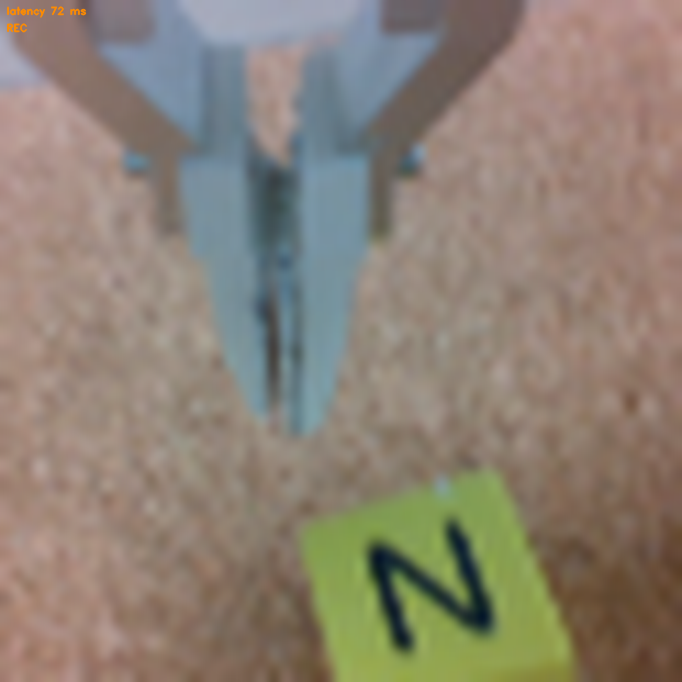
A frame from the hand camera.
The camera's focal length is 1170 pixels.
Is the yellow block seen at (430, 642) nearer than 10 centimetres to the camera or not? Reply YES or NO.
NO
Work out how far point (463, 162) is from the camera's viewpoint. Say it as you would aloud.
thirty centimetres
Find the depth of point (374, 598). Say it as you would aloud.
eighteen centimetres
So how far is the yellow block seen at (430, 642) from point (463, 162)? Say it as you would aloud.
sixteen centimetres
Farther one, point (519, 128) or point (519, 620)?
point (519, 128)
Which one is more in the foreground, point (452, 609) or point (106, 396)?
point (452, 609)
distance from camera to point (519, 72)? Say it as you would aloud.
thirty-two centimetres
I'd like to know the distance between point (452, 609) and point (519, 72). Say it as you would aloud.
nineteen centimetres
